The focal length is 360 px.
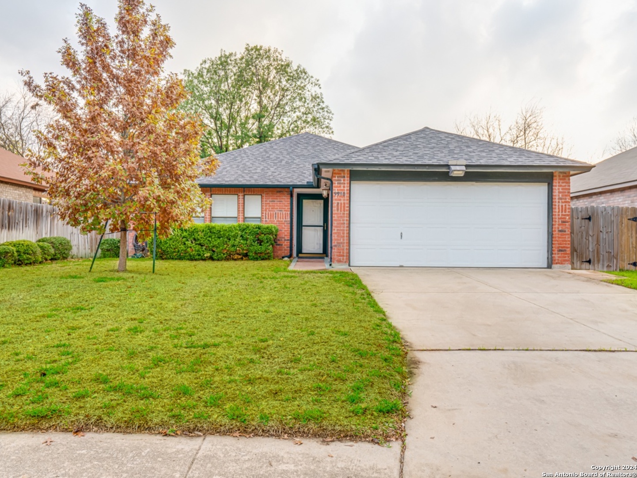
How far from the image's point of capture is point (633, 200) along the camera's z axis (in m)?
12.4

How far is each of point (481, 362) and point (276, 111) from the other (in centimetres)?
2770

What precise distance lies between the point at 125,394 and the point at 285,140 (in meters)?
15.7

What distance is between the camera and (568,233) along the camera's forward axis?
30.2 feet

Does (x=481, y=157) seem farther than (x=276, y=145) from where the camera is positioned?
No

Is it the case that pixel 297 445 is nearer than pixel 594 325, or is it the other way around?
pixel 297 445

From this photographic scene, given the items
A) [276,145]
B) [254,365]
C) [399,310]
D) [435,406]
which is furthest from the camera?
[276,145]

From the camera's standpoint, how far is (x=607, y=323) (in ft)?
14.3

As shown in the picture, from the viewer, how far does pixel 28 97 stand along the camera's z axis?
2379 centimetres

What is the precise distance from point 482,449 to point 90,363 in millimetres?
2853

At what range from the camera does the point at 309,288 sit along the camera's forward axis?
6289mm

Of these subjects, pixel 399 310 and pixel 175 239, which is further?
pixel 175 239

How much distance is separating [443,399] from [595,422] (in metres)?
0.86

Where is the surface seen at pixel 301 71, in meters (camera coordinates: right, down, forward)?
(-1.37, -13.10, 28.42)

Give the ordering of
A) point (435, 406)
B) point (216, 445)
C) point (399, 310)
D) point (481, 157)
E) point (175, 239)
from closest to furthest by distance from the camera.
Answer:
point (216, 445)
point (435, 406)
point (399, 310)
point (481, 157)
point (175, 239)

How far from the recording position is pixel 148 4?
785cm

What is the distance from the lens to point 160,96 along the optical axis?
7.83 metres

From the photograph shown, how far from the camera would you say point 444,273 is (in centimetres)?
829

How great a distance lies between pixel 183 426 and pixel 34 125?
30.2 meters

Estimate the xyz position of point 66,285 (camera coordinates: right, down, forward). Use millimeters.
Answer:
(-4461, 819, 6448)

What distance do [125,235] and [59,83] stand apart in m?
3.34

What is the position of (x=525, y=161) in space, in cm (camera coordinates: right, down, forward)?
(514, -191, 903)

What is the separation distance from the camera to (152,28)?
794 centimetres
